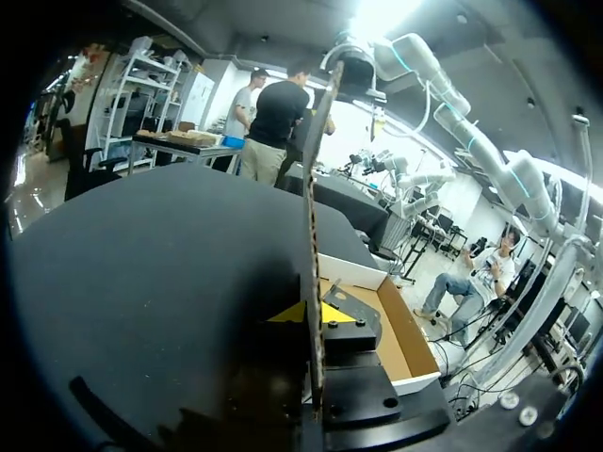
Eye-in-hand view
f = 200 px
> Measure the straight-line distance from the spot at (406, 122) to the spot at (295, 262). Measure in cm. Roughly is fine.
approx. 493 cm
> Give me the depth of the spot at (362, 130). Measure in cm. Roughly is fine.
approx. 408 cm
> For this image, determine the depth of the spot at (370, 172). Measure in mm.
approx. 1453 mm
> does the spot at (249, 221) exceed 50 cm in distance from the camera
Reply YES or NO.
NO
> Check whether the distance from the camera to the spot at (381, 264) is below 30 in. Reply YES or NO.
NO
